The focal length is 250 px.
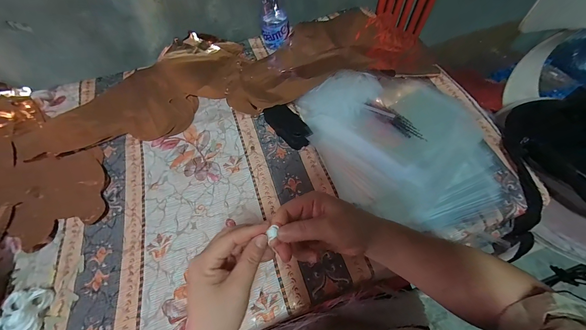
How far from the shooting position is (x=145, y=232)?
1.294 feet

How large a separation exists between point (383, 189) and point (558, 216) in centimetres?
27.5

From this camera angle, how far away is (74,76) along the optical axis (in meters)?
0.555

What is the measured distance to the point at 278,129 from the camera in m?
0.485

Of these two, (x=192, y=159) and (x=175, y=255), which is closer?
(x=175, y=255)

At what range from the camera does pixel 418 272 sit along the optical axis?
28.0 centimetres

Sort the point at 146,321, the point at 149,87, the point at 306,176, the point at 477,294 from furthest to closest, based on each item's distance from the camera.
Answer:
the point at 149,87 > the point at 306,176 > the point at 146,321 > the point at 477,294

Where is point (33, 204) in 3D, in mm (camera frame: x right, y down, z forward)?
(-440, 67, 421)

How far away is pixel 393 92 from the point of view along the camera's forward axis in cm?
49.5

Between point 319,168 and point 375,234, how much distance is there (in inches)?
7.19

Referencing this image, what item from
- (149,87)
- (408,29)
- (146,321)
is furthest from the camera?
(408,29)

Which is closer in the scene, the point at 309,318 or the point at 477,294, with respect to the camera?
the point at 477,294

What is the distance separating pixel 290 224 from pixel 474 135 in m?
0.378

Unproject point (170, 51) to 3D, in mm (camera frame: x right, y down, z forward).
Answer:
(-290, -269, 591)

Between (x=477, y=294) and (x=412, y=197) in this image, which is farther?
(x=412, y=197)

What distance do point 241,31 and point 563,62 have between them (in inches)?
42.72

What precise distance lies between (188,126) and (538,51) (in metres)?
0.719

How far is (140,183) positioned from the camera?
1.455ft

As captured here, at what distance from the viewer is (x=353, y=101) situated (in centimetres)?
47.6

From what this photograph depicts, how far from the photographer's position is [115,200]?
1.402ft

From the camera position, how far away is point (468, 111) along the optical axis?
0.456 m

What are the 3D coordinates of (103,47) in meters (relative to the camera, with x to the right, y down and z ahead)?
(-0.397, -0.246, 0.521)

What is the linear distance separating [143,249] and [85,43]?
1.460 feet
